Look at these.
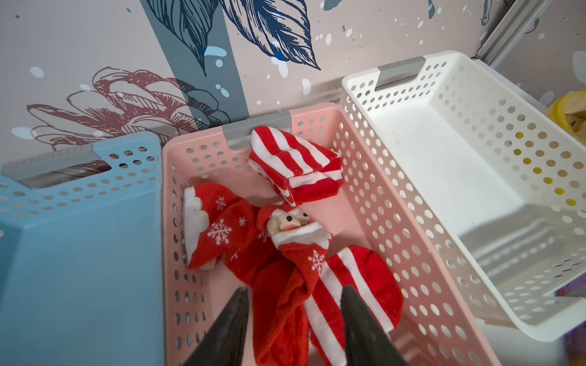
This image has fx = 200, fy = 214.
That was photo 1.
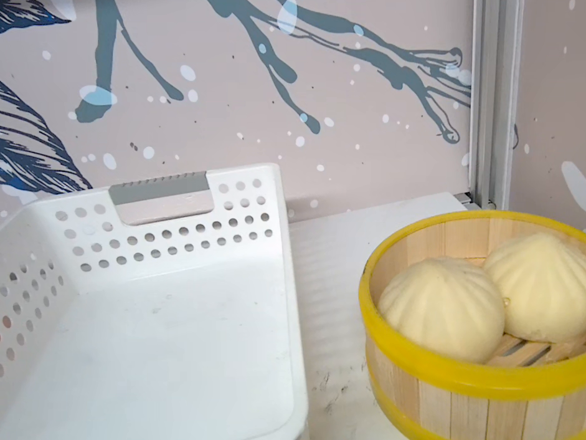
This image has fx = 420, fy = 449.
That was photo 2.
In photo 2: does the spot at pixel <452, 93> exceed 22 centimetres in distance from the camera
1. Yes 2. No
1
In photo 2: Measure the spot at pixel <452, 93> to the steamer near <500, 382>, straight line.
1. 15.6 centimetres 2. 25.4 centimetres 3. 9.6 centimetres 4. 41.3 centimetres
4
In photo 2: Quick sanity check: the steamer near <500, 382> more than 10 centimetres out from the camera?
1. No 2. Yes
2
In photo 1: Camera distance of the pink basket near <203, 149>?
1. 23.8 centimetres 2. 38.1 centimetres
1
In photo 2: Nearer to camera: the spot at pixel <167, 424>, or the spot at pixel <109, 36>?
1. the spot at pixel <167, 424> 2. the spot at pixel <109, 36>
1
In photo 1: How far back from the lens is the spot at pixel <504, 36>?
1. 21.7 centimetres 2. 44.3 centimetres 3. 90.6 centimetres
2
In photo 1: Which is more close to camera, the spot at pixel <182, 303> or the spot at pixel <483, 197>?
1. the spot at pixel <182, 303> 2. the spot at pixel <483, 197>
1
